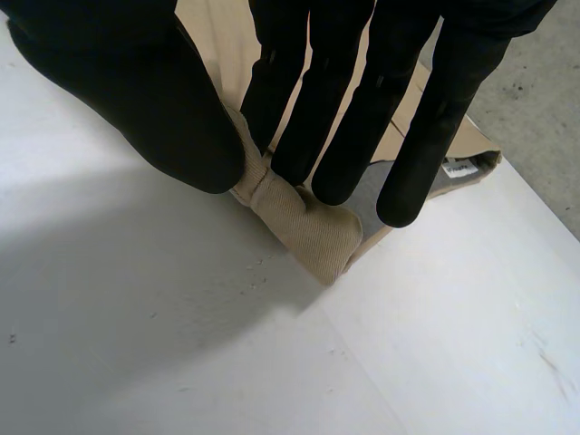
(1) Can you tell how far the point at (492, 237) is from the camera?
Options: 12.6 in | 5.9 in | 8.7 in
Solution: 12.6 in
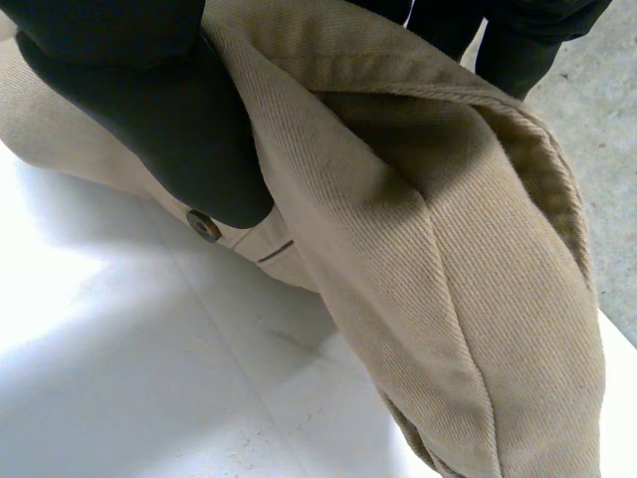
(2) Can you tell how far the point at (170, 413) is from the camera?
Options: 2.5 in | 5.7 in | 1.7 in | 3.8 in
Solution: 5.7 in
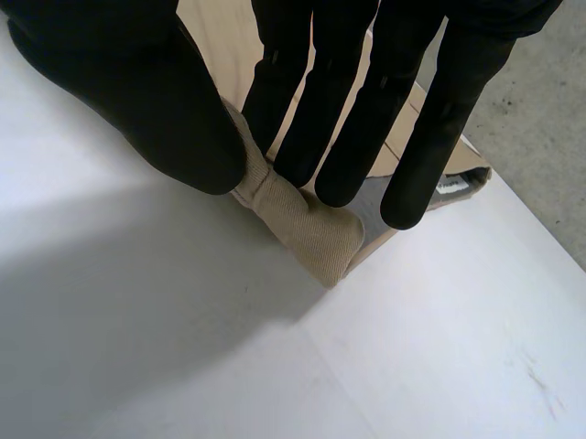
(3) Can you tell how far the point at (411, 196) is from the camera?
Options: 2.2 in | 4.6 in
Solution: 4.6 in
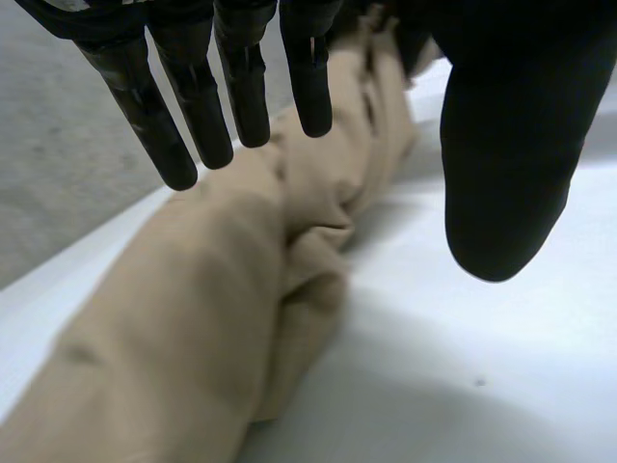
(4) Can you tell how far the point at (313, 114) is from the camera?
Options: 4.6 in | 8.6 in
Solution: 4.6 in
